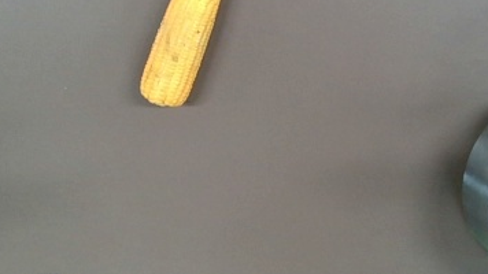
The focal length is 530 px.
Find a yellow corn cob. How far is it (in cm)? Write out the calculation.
Location: (176, 56)
Edges: (161, 23), (208, 40)
Span in pixels = sqrt((208 - 161)**2 + (40 - 23)**2) = 50 px
Real span ~ 4.8 cm
Distance from the camera = focal length * real span / span in pixels = 530 * 4.8 / 50 = 50.9 cm
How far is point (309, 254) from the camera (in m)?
0.616
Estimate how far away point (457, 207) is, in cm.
60.9
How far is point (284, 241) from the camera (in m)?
0.611
